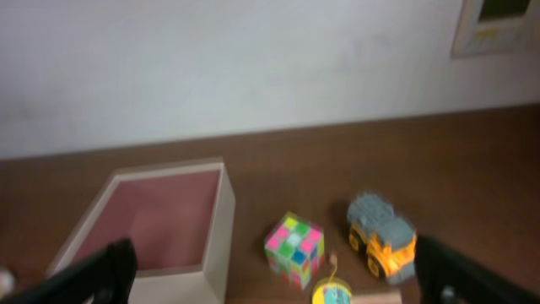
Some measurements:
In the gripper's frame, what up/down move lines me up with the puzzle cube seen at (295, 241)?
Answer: 17.8 cm down.
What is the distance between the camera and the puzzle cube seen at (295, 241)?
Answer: 34.8 cm.
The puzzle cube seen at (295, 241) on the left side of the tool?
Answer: No.
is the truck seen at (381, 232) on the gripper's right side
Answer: Yes.
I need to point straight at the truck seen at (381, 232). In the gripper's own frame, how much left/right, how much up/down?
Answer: 13.6 cm right, then 15.5 cm down.
